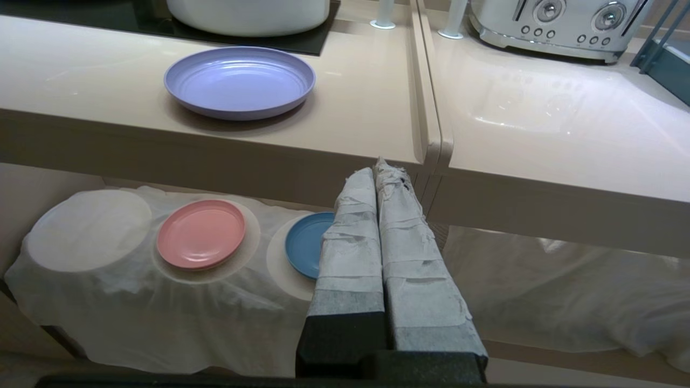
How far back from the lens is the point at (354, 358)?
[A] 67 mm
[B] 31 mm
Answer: [A] 67 mm
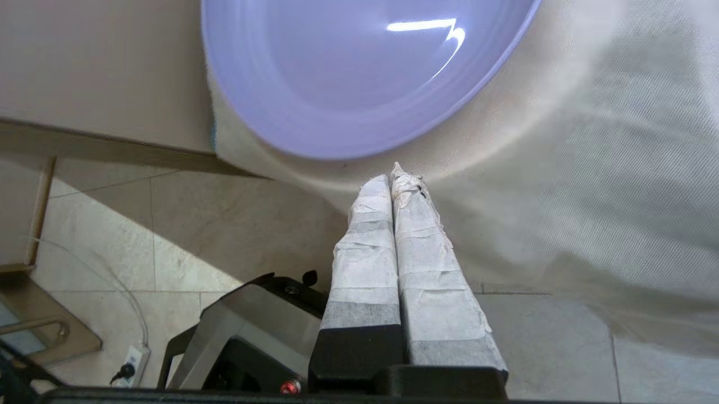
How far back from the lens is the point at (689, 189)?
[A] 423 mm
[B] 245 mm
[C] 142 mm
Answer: [C] 142 mm
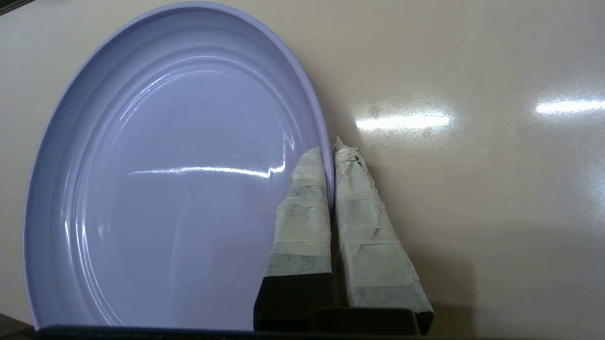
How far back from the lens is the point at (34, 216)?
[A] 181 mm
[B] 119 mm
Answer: [A] 181 mm
